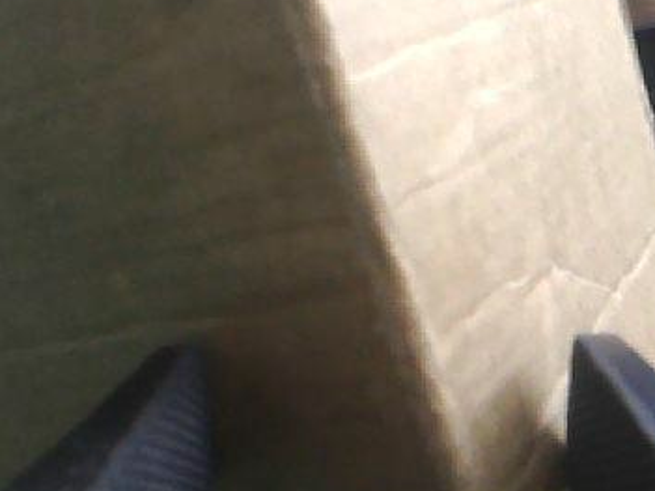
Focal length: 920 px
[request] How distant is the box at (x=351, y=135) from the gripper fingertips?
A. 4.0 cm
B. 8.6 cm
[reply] A. 4.0 cm
